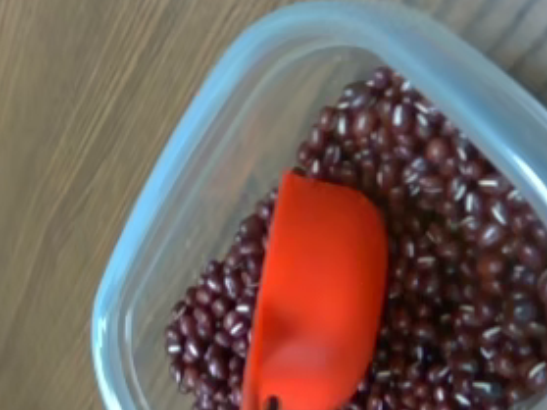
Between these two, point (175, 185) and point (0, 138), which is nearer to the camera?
point (175, 185)

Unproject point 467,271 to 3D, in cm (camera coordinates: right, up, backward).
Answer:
(4.9, -1.8, -17.1)

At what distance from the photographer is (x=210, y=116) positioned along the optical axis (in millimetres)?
168

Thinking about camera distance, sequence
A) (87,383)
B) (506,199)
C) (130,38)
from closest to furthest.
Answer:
(506,199)
(130,38)
(87,383)

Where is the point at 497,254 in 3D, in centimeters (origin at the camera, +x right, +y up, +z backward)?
(5.4, -1.2, -16.4)

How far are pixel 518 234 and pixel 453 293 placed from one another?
0.079ft

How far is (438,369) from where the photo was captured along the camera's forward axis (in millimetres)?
176

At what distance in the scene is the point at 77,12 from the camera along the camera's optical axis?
1.105ft

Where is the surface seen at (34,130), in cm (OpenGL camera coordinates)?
(-14.6, 4.6, -38.0)

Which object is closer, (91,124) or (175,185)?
(175,185)

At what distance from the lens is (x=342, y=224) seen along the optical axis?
0.568 ft

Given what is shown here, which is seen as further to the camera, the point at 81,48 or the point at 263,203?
the point at 81,48

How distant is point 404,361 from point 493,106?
0.088 metres

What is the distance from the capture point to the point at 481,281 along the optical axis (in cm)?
16.8

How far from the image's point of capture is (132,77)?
1.015 feet

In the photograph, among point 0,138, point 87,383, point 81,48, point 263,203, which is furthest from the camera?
point 0,138

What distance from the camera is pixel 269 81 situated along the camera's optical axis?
0.164 meters

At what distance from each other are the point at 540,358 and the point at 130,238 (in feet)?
0.381

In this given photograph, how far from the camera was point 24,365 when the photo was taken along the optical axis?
418mm

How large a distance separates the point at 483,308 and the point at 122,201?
0.205 m

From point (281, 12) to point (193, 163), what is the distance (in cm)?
5.0

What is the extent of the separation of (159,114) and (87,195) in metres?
0.079

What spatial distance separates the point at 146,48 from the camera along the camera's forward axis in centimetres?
30.0
